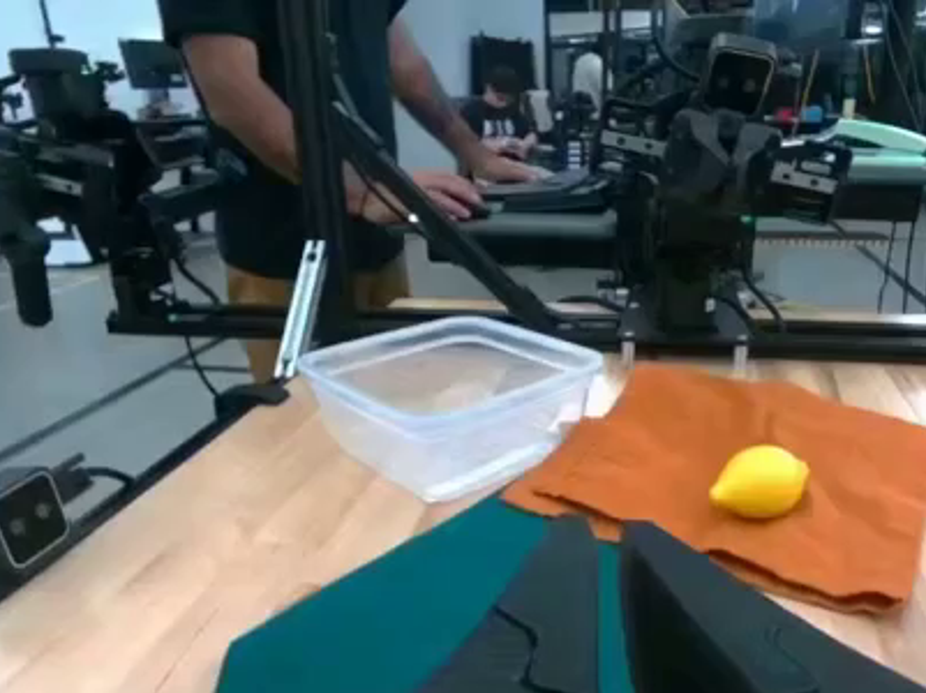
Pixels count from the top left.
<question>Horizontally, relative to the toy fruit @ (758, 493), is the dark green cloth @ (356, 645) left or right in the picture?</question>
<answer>Left.</answer>
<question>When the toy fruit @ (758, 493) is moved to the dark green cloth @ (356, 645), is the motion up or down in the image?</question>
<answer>Down.</answer>
